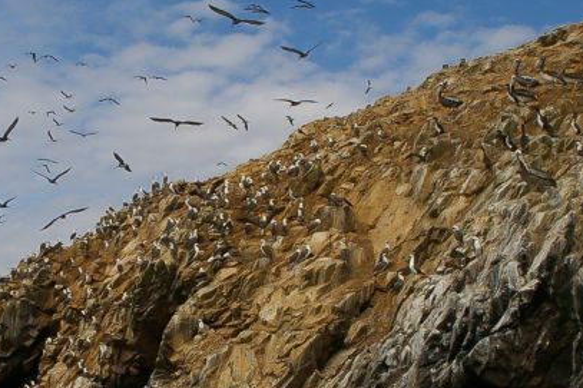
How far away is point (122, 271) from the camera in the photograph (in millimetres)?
30056

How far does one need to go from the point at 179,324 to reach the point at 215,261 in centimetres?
272

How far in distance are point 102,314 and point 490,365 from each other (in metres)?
14.0

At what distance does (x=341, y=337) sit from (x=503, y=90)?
10.9m

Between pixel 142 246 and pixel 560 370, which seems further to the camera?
pixel 142 246

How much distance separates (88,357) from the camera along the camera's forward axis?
87.7ft

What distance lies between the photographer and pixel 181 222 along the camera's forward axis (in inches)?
1171

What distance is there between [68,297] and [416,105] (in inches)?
570

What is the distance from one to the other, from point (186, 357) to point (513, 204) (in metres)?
9.18

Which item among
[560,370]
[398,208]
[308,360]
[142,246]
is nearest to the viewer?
[560,370]

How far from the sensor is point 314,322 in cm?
2233

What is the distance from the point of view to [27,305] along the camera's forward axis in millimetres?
31280

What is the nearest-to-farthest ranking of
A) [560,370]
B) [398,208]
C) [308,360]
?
[560,370]
[308,360]
[398,208]

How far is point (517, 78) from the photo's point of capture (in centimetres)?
2287

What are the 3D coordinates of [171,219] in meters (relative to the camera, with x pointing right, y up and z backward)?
(-4.19, -0.90, -30.61)

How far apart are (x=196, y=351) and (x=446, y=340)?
23.9 feet

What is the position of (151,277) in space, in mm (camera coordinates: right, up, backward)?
(-4308, -2545, -26840)

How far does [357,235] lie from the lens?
2589 centimetres

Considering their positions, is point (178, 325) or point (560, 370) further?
point (178, 325)

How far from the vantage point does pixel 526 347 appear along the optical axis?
18163 mm

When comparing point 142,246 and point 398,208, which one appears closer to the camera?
point 398,208

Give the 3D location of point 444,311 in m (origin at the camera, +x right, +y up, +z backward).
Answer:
(3.30, -2.60, -19.88)

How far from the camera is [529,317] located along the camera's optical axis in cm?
1838
